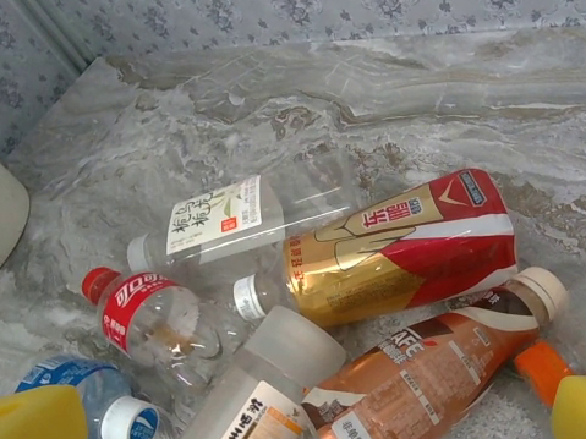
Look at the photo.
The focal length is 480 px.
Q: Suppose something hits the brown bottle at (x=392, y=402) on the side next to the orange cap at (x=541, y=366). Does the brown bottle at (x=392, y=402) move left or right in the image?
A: left
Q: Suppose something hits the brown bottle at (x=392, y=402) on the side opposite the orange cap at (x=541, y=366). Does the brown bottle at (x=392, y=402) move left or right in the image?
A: right
